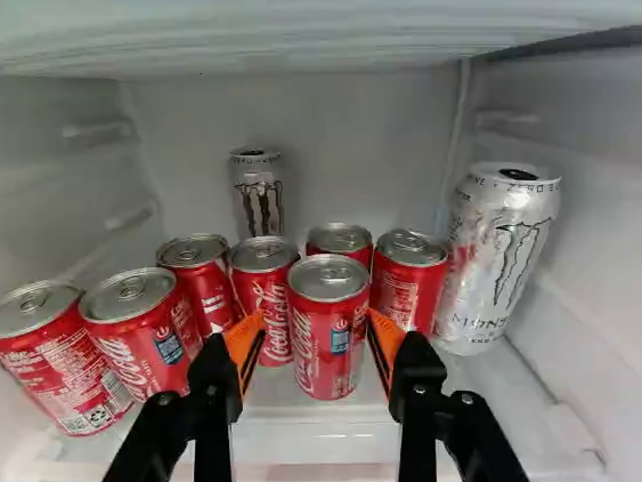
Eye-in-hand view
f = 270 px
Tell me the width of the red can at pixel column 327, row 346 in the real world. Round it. Approximately 2 in.
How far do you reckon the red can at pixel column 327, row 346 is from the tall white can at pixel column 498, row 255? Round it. Approximately 5 in.
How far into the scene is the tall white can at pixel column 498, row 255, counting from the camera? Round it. Approximately 7 in.
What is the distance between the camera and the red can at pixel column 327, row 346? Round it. Approximately 7 in.
